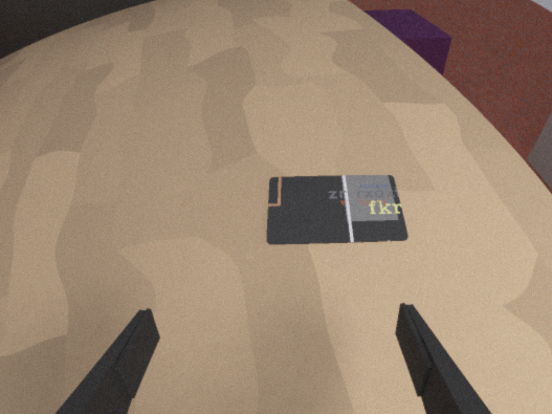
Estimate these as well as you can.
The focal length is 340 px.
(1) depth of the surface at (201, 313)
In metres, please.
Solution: 0.178 metres.
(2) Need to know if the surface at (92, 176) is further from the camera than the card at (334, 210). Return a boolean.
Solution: True
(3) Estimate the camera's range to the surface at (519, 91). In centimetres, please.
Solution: 174.2 centimetres.
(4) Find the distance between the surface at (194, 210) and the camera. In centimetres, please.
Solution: 22.3 centimetres.
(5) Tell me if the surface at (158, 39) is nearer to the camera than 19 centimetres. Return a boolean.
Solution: False
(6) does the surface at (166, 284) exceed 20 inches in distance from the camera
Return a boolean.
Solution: False
